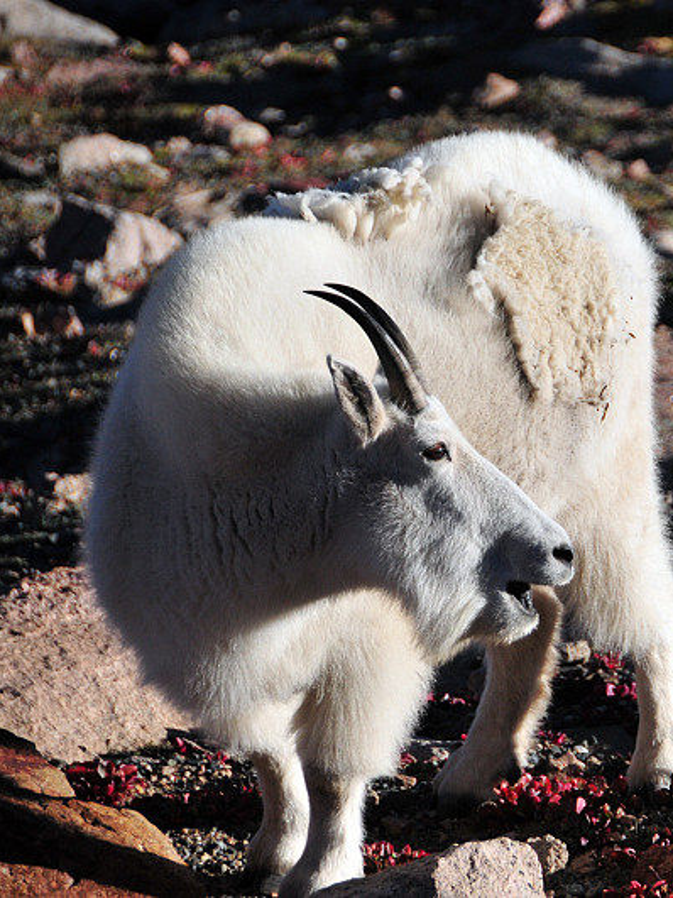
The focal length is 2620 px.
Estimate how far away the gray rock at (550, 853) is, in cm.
890.6
